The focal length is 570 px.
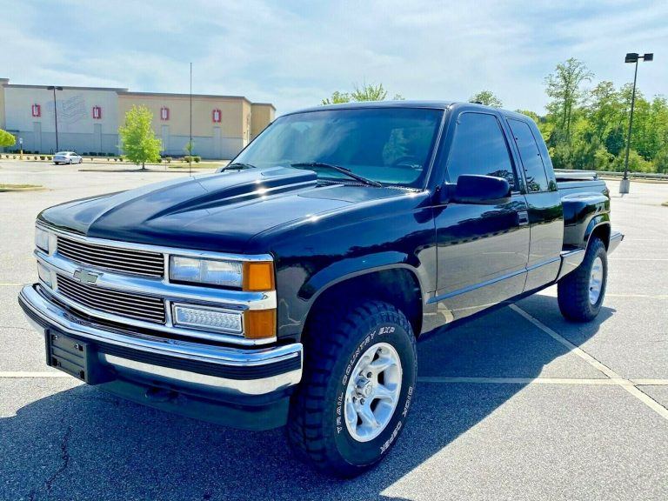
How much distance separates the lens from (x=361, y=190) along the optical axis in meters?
3.29

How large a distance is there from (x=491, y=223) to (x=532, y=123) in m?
1.78

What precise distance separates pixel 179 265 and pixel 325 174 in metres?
1.47

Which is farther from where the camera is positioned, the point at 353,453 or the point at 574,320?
the point at 574,320

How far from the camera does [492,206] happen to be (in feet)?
12.6

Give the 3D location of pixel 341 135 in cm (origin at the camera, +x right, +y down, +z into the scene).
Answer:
(5, -79, 393)

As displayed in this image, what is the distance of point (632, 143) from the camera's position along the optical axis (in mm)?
70000

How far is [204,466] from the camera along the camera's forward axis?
2.97 meters

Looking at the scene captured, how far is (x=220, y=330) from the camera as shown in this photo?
2.39 meters

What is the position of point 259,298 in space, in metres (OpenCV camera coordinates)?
(-0.31, 0.20, 2.34)

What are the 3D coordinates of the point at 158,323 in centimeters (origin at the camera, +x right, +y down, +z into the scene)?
(-77, 32, 251)

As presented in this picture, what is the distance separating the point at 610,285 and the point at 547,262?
3687 mm

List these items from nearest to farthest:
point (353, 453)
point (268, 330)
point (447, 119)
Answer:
point (268, 330) < point (353, 453) < point (447, 119)

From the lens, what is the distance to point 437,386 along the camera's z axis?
414 cm

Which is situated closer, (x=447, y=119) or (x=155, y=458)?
(x=155, y=458)

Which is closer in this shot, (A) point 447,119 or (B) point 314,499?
(B) point 314,499

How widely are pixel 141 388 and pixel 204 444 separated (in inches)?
32.1

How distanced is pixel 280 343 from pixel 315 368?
0.83 feet

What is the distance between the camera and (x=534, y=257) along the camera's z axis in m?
4.43

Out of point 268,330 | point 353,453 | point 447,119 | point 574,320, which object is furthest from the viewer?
point 574,320

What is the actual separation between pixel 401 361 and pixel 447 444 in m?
0.61

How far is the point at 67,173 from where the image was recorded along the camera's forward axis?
38375 millimetres

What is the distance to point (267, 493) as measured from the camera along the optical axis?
2.74 metres
